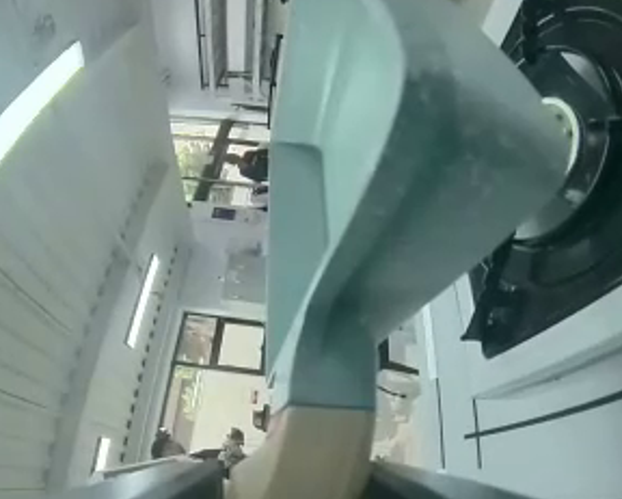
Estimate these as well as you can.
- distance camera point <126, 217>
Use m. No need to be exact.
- 3.56m.
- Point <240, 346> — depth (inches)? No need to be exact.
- 190in.
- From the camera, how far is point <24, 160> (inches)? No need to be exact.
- 72in.
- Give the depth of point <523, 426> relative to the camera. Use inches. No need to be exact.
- 10in.
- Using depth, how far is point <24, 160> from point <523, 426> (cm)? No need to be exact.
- 282cm.
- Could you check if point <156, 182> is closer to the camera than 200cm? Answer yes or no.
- No.
